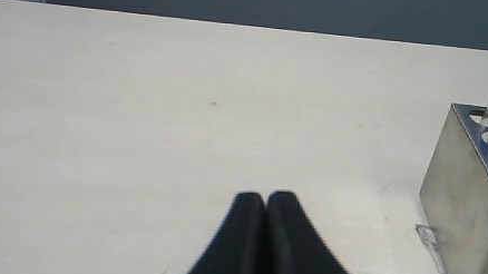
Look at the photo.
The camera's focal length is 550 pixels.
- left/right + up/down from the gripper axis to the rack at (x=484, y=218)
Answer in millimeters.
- right: 137mm, then down: 123mm
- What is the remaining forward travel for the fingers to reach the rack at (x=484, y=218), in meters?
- 0.19m
